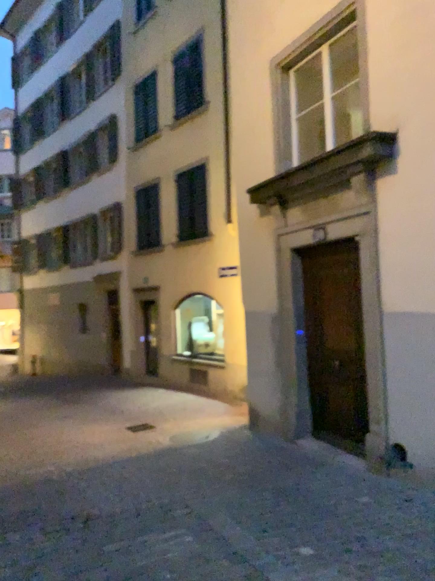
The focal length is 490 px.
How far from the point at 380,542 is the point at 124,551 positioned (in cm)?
169

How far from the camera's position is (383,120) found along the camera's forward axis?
4.49 metres

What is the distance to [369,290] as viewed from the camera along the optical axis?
15.4 ft

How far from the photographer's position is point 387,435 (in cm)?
450

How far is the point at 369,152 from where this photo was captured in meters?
4.36

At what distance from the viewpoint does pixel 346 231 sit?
16.3 feet

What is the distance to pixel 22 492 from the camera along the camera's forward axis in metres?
4.56

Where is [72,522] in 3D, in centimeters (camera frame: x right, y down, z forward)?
(-113, 186, 381)

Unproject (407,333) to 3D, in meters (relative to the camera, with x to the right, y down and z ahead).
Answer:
(1.67, 0.43, 4.24)

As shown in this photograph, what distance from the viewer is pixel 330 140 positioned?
4.97 metres

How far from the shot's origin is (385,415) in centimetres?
454

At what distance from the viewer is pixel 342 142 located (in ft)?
16.1

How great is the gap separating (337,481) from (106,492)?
82.2 inches

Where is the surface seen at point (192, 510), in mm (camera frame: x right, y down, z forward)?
(-192, 1807, 3885)

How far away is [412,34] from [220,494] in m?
4.26

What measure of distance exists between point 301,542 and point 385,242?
103 inches
